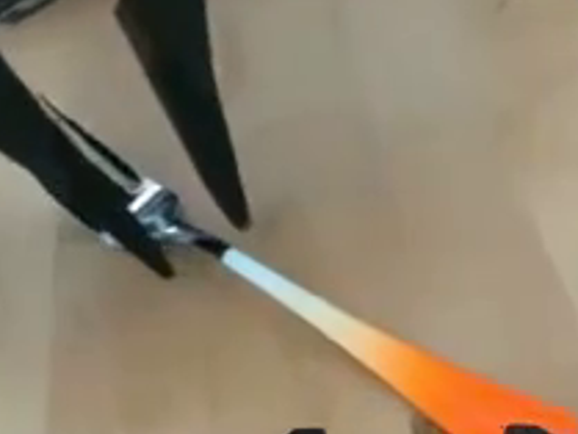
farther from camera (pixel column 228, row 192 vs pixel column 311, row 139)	Pixel column 311, row 139.
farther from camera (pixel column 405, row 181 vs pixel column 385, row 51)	Pixel column 385, row 51.
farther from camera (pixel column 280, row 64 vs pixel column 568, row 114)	Pixel column 280, row 64.
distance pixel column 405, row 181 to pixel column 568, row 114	5.3 cm.
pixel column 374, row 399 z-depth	21.7 cm.
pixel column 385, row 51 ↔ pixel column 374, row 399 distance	13.7 cm.
